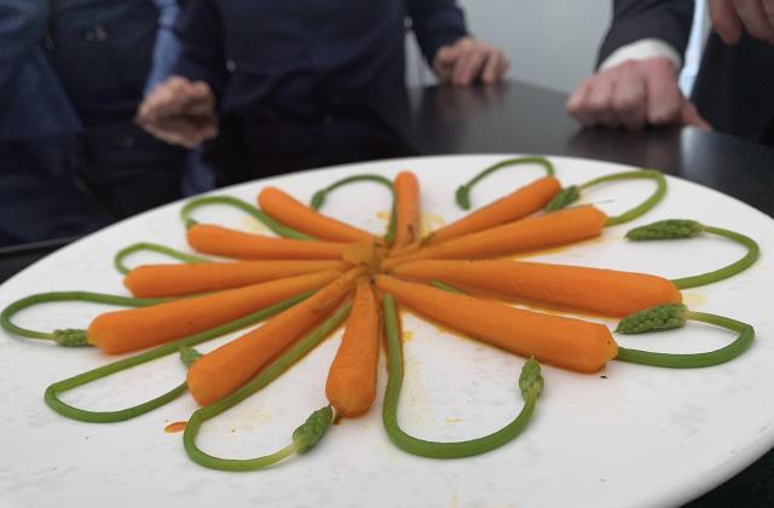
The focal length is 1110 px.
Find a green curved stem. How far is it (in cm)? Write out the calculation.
Location: (143, 359)
Edges: (58, 413), (310, 294)
Span in the image = √((310 - 58)² + (413 - 294)²) = 279 px
Actual span ≈ 8.6 cm
Depth = focal length · actual span / span in the image = 1110 · 8.6 / 279 = 34.2 cm
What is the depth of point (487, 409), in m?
0.321
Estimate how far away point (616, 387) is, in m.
0.318
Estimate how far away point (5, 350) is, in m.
0.363
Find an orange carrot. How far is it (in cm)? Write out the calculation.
Location: (552, 283)
Edges: (394, 269), (680, 298)
Span in the image = √((680 - 394)² + (298 - 269)²) = 287 px
Actual span ≈ 9.2 cm
Depth = focal length · actual span / span in the image = 1110 · 9.2 / 287 = 35.6 cm
